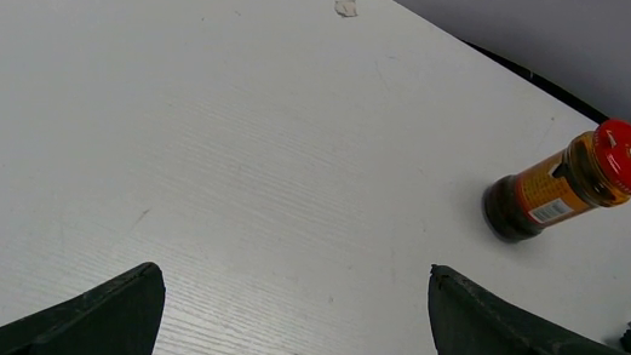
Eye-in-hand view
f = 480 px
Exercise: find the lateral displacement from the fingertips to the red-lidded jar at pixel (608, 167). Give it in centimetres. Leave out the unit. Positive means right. 23.2
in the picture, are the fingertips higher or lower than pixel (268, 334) higher
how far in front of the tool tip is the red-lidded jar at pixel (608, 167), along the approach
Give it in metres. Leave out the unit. 0.180
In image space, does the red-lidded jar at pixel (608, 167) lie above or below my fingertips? above
